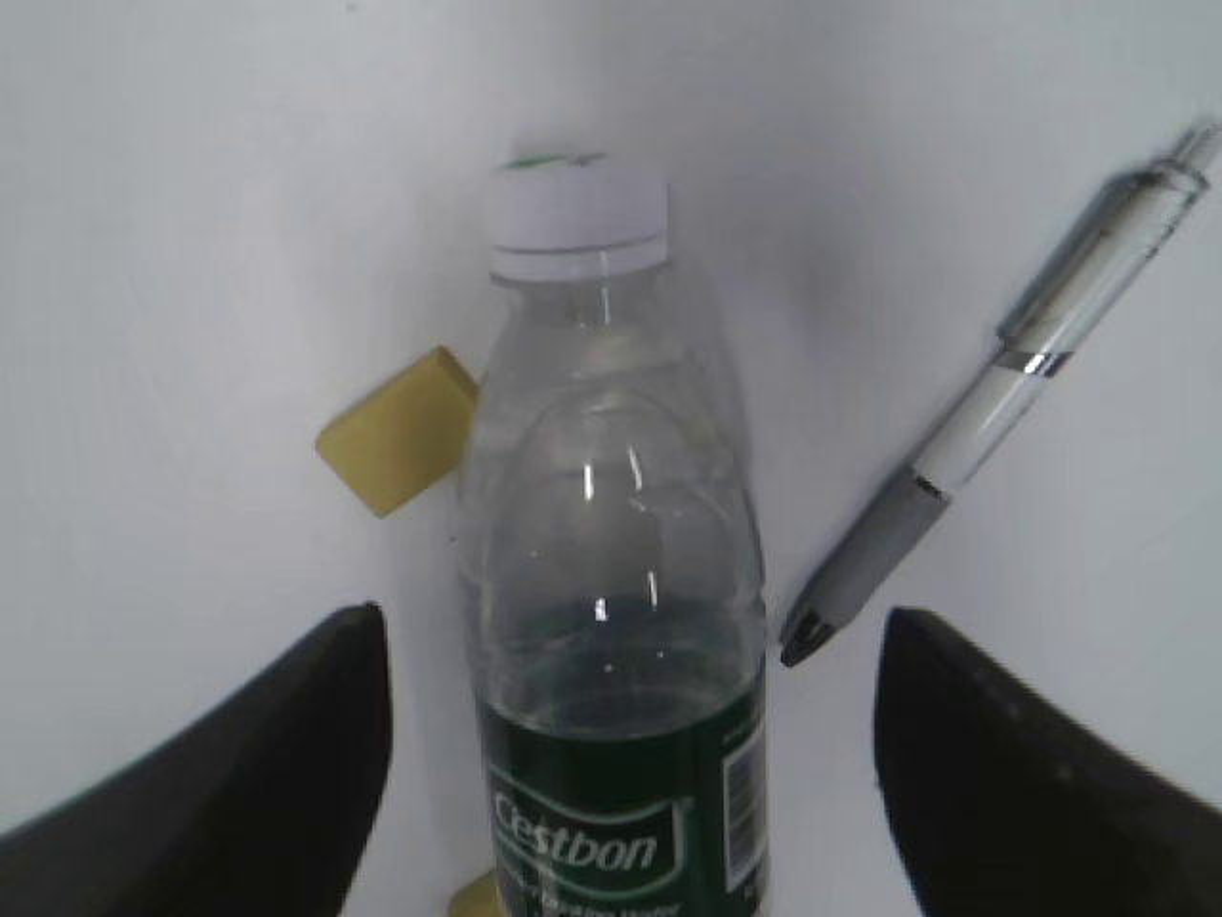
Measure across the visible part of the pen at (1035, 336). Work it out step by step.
Actual span ≈ 14.1 cm
Endpoints: (783, 651), (1209, 121)
Span in the image = √((1209 - 783)² + (651 - 121)²) = 680 px
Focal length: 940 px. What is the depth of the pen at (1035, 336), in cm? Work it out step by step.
Depth = focal length × actual span / span in the image = 940 × 14.1 / 680 = 19.5 cm
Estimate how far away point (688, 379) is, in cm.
19.8
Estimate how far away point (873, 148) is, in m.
0.186
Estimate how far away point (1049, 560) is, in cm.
22.0
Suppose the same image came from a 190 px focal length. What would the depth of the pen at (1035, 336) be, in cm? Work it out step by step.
Depth = focal length × actual span / span in the image = 190 × 14.1 / 680 = 3.9 cm
